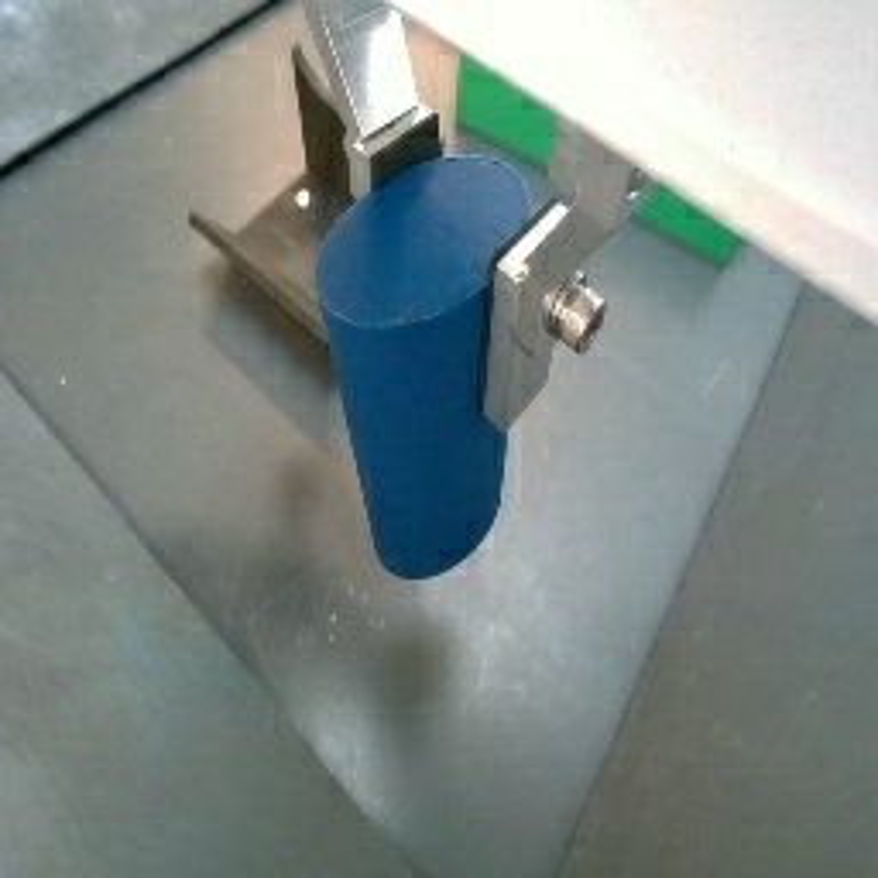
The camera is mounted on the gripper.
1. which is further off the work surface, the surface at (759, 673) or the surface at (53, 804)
It's the surface at (53, 804).
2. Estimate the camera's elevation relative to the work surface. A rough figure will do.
It's 26 cm up.
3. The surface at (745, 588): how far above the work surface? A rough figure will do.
Its height is 3 cm.
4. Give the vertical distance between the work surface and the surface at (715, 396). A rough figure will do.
It's 0 cm up.
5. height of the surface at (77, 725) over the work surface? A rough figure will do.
It's 6 cm up.
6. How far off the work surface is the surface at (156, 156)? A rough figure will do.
Its height is 0 cm.
